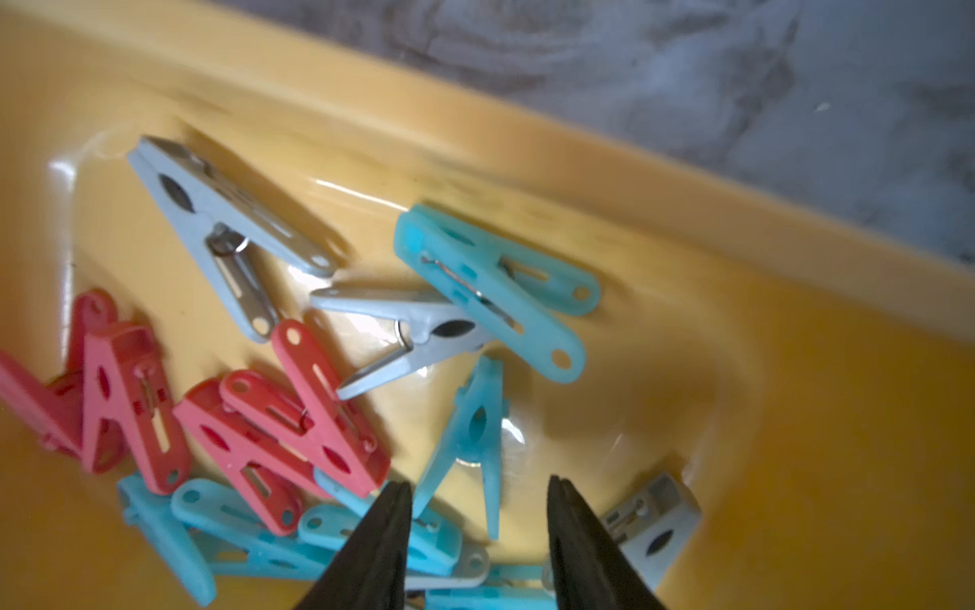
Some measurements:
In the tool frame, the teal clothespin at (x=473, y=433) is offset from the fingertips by 0.1 in left, 0.4 in up and 0.5 in forward.
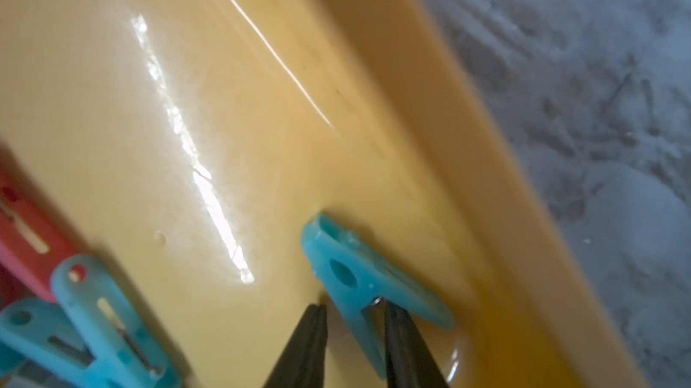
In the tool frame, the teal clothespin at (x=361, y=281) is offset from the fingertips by 0.0 in right, 0.6 in up and 0.0 in forward.
